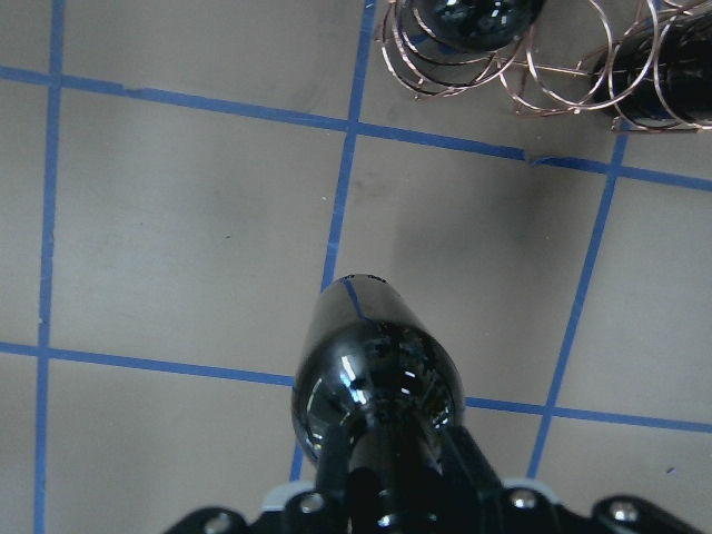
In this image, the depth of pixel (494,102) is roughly 17.4 in.
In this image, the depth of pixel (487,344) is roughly 19.4 in.
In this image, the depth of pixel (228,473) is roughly 20.0 in.
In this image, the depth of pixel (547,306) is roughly 19.2 in.
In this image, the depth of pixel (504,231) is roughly 18.4 in.
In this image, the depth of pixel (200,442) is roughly 19.6 in.
